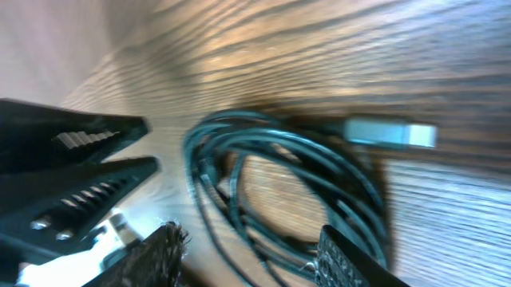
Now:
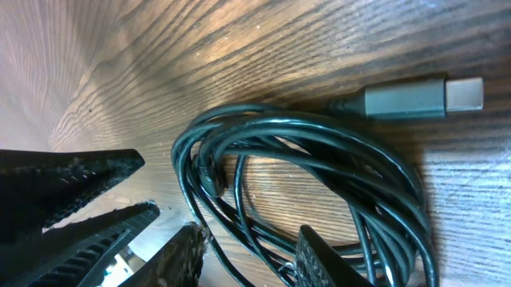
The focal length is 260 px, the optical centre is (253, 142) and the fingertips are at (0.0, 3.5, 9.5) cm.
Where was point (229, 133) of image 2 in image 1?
[235, 134]
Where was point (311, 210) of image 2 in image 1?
[296, 207]
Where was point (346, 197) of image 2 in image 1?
[323, 201]
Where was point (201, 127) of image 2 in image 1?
[212, 124]
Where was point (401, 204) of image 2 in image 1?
[366, 213]
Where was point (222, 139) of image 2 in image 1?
[228, 137]
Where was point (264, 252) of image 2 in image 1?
[251, 238]
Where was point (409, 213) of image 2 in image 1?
[372, 222]
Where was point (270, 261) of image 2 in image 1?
[254, 248]
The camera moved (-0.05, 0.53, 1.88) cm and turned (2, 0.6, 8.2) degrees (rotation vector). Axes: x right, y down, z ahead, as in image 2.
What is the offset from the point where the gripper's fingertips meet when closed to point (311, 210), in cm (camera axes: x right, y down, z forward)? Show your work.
Same point in image 1: (296, 207)
Lens distortion: small
With the camera's turn undone = (296, 207) rotated by (-2, -0.6, -8.2) degrees = (303, 210)
Shift in x = 303 − 311 = -8 px, too small to triangulate
Depth ≈ 13.7 cm
Right of the camera = (x − centre x) × depth ÷ focal length = (311 − 253) × 13.7 ÷ 260 = 3.1 cm
Down from the camera = (y − centre y) × depth ÷ focal length = (210 − 142) × 13.7 ÷ 260 = 3.6 cm
From the fingertips = (right, down, depth) − fingertips = (3.1, 3.6, 13.7) − (0.0, 3.5, 9.5) = (3.1, 0.1, 4.2) cm
Between the fingers? no
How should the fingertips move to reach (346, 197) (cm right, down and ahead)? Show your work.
Same point in image 1: (323, 201)
Lens distortion: small
With the camera's turn undone = (323, 201) rotated by (-2, -0.6, -8.2) degrees = (329, 200)
Shift in x = 329 − 346 = -17 px
Pixels from centre = 329 − 253 = 76 px
Depth = (focal length × move right − pixels from centre × move ahead) ÷ shift = (260 × (-0.05) − 76 × 1.88) ÷ (-17) = (-13 − 142.88) ÷ (-17) = -155.88 ÷ (-17) = 9.2 cm
Right of the camera = (x − centre x) × depth ÷ focal length = (346 − 253) × 9.2 ÷ 260 = 3.3 cm
Down from the camera = (y − centre y) × depth ÷ focal length = (197 − 142) × 9.2 ÷ 260 = 1.9 cm
From the fingertips = (right, down, depth) − fingertips = (3.3, 1.9, 9.2) − (0.0, 3.5, 9.5) = (3.3, -1.6, -0.3) cm
Between the fingers? maybe
